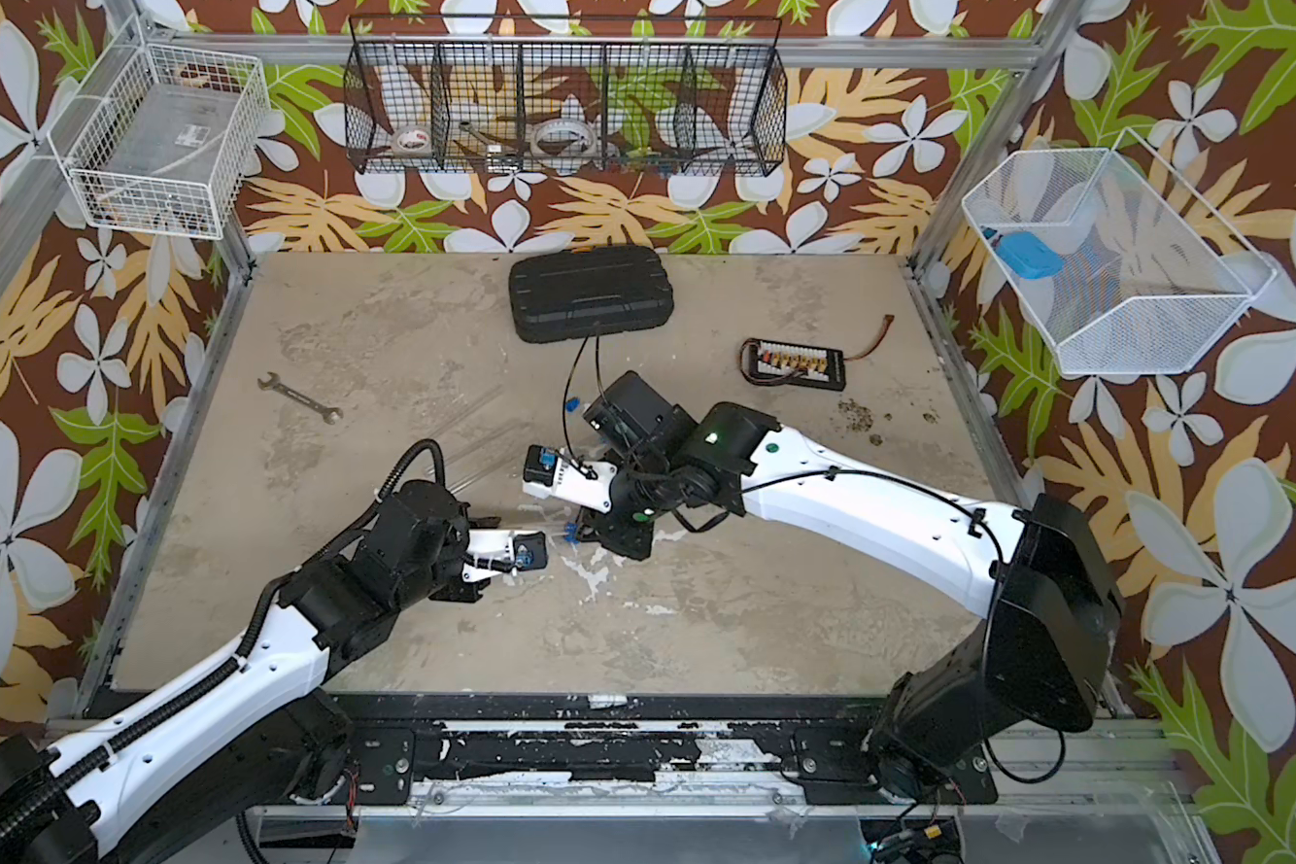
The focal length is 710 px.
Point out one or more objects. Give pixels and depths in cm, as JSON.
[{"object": "battery charging board with wires", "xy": [765, 360], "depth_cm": 107.9}, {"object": "white wire basket", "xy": [160, 134], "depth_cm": 87.0}, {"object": "black wire basket", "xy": [476, 95], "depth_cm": 101.8}, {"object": "black plastic case", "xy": [578, 292], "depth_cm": 110.2}, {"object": "small steel wrench", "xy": [273, 382], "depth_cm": 107.4}, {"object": "blue object in basket", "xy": [1030, 257], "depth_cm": 87.2}]
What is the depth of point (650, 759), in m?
0.76
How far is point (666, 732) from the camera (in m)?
0.79
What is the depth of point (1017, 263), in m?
0.87
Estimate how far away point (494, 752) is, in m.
0.77
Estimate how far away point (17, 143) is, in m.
0.74
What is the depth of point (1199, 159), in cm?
73.4
